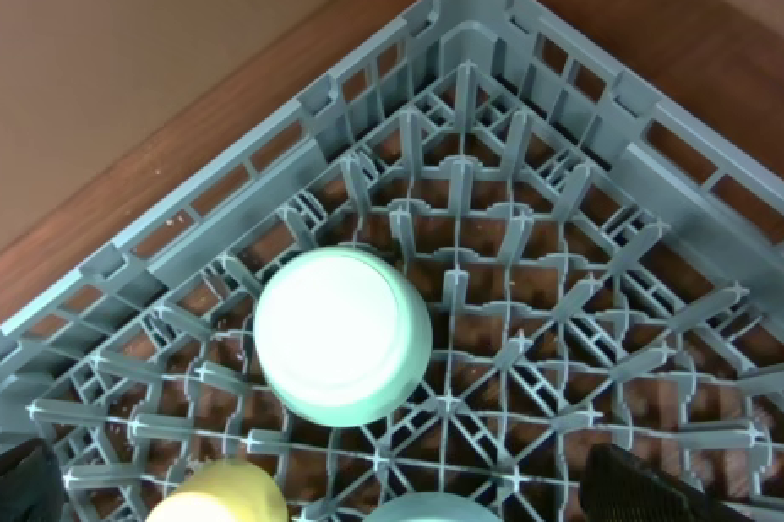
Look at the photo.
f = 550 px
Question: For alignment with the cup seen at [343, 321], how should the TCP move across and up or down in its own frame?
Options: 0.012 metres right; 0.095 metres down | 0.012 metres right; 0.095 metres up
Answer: 0.012 metres right; 0.095 metres down

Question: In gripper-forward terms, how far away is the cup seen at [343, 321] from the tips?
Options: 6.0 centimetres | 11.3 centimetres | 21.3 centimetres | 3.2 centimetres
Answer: 21.3 centimetres

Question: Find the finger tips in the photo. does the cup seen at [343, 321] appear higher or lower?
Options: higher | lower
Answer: higher

